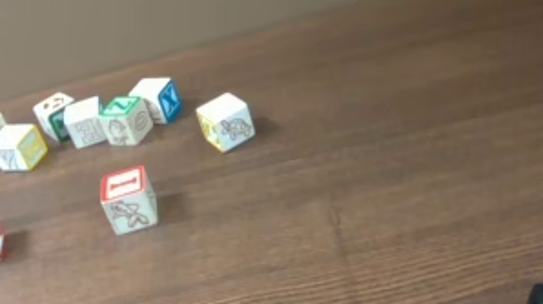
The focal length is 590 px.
By my estimate, point <503, 228> is 13.2 inches from the camera.
The nearer to the camera, of point <31, 77> and point <31, 202>, is point <31, 202>.
The photo places point <425, 13> at a depth of 22.3 inches.
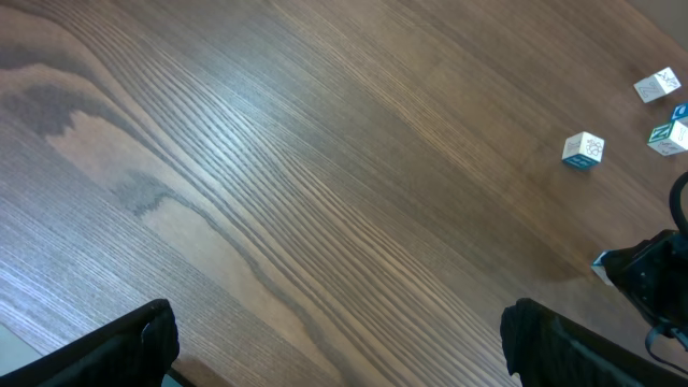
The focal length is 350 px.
By my estimate, point <578, 364> is 2.7 inches from the camera.
The nearer to the camera, of point <610, 82> and point <454, 251>, is point <454, 251>.
The photo places point <442, 217> at a depth of 15.8 inches.
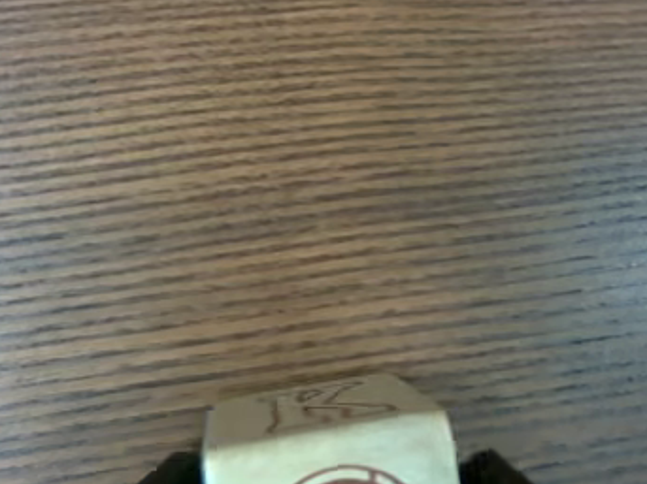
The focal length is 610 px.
By my estimate, point <310, 445> is 3.0 inches from the camera.
The photo places point <29, 144> at a depth of 3.9 inches.
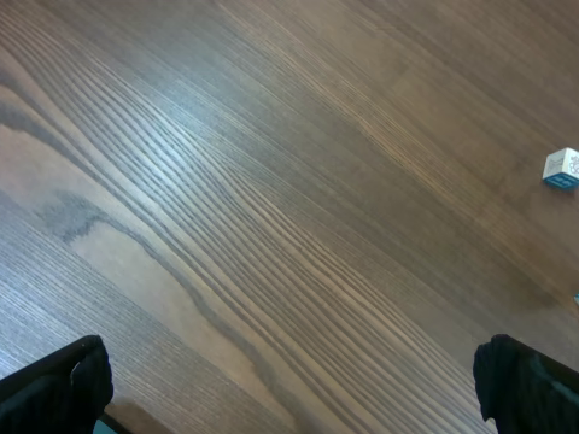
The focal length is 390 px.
By my estimate, point <362, 314> is 15.0 inches from the camera.
The photo places point <235, 258> at a depth of 14.7 inches.
